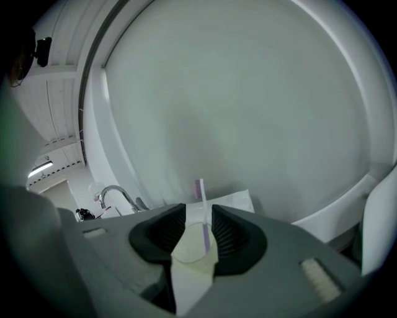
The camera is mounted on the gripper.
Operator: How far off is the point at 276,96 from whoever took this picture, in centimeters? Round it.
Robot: 22 centimeters
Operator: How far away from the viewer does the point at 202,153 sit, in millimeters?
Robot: 381 millimeters
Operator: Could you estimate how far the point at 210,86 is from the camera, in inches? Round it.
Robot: 12 inches
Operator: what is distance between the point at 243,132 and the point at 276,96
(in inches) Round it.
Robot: 7 inches
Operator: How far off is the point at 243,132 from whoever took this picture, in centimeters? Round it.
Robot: 30 centimeters
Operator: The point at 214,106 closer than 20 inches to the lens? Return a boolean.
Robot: true
